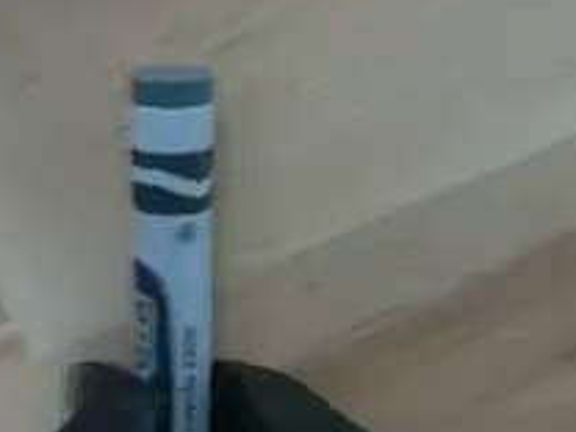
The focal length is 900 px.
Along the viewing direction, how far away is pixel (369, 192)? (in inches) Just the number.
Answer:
3.3
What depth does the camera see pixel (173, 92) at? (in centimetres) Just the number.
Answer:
7.8
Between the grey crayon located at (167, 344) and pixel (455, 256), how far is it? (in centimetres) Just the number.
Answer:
2.8
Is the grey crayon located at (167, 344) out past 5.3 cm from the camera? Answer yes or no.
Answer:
Yes.
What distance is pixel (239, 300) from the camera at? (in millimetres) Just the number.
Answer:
86
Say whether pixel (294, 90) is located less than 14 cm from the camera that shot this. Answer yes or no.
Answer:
Yes.
